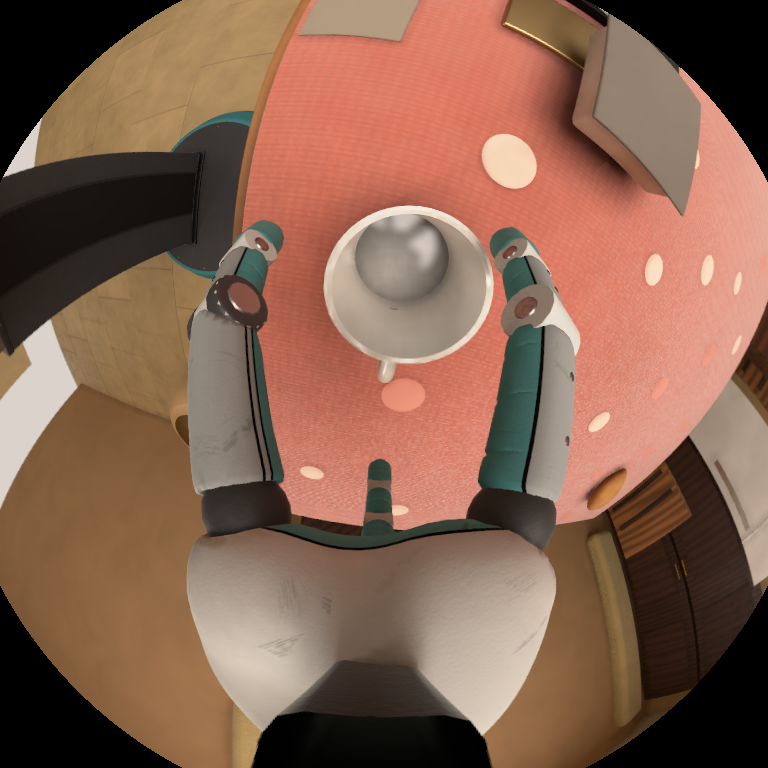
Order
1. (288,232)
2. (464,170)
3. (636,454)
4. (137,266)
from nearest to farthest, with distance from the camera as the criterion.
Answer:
(464,170)
(288,232)
(636,454)
(137,266)

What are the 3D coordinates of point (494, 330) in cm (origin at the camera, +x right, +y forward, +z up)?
(11.1, 24.3, 5.4)

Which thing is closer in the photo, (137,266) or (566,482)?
(566,482)

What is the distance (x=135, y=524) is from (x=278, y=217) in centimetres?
188.7

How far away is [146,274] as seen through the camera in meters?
0.859

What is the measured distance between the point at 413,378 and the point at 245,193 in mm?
258

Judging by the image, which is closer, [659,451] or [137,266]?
[659,451]

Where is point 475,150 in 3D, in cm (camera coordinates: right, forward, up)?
(7.2, 13.9, 18.4)

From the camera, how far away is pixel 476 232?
0.606 feet

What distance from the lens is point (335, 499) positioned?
47.4 cm

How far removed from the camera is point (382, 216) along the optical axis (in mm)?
104

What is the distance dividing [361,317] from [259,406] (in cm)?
13.1

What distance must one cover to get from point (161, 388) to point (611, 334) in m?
2.127

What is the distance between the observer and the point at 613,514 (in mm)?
899

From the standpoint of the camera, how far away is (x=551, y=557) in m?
1.445

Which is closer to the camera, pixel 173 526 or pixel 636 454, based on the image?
pixel 636 454

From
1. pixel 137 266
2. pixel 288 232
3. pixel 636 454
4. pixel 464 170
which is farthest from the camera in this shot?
pixel 137 266

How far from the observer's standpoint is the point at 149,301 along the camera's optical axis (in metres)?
0.954

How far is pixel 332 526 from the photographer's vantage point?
0.831 metres

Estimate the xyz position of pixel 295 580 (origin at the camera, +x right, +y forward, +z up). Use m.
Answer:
(-0.013, 0.029, -0.029)

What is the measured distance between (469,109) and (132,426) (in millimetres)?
2453

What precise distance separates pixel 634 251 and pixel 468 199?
0.208 metres

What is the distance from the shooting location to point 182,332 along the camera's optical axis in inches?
42.80
